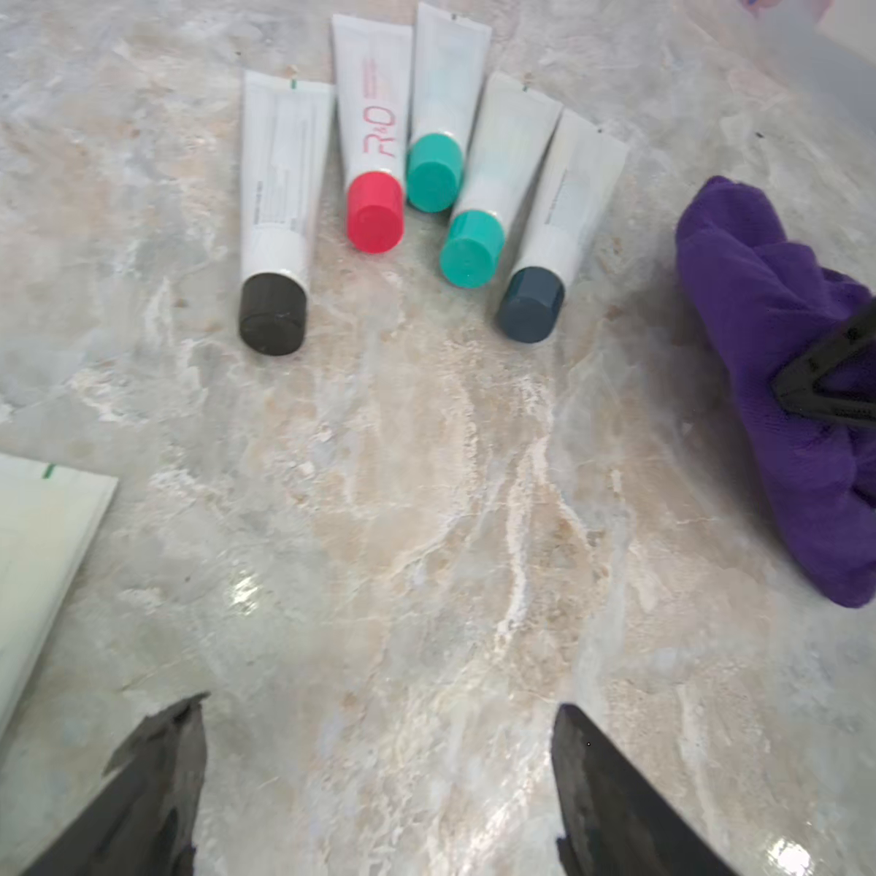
> Which side of the white toothpaste tube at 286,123, left or right, should a spoon go if it must sit between the white toothpaste tube and the dark blue cap at 530,308 in the picture?
A) left
B) right
B
> If the wrist camera rolled 180 degrees about its lens axis, on which side of the dark blue cap at 530,308 would the white toothpaste tube appear, right or left?
A) right
B) left
A
> Which side of the purple cloth at 836,472 would you tap to send it away from the middle of the picture, right or left?
A) left
B) right
A
> Which direction, left or right, would you tug the purple cloth at 836,472 to get it farther from the middle of the image?
A) left
B) right
B
> Tearing strips off a print of this image starting at its top, which of the dark blue cap at 530,308 or the white toothpaste tube is torn away first?
A) the white toothpaste tube
B) the dark blue cap
A
